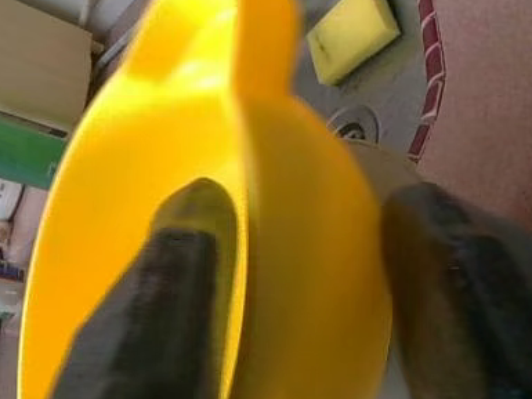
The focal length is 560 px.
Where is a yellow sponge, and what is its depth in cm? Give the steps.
Position in the image: (359, 25)
Edge pixels: (315, 70), (386, 0)
Size in pixels = sqrt((386 - 315)**2 + (70 - 0)**2) = 100 px
True size ~ 9.9 cm
Depth = focal length * true size / size in pixels = 560 * 9.9 / 100 = 55.4 cm
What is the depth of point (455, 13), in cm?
27.7
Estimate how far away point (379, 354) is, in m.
0.093
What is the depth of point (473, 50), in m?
0.262
